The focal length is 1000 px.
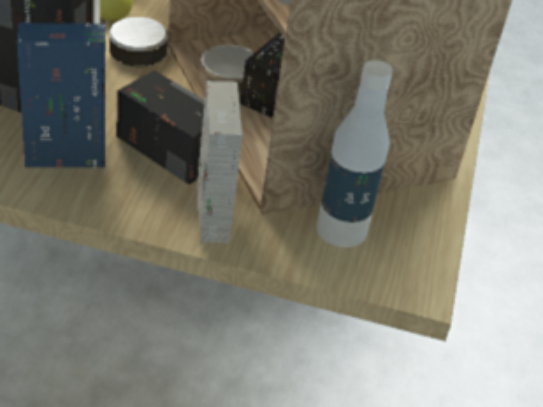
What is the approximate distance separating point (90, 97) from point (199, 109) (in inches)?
5.49

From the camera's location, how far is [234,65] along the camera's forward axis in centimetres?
142.2

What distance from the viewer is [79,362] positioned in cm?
181.6

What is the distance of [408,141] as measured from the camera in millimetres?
1223

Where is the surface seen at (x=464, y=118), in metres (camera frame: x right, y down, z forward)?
(0.229, -0.102, 1.234)

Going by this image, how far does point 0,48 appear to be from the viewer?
1249 millimetres

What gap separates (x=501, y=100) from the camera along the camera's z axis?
2.60 metres

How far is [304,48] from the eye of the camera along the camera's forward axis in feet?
3.49

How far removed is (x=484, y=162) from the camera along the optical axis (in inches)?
94.46

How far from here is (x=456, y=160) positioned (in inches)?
50.41

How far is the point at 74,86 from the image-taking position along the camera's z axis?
115.4cm

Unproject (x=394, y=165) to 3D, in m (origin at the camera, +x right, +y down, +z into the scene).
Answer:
(0.148, -0.046, 1.243)

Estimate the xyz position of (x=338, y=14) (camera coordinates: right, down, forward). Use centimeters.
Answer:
(6.8, -19.6, 105.2)
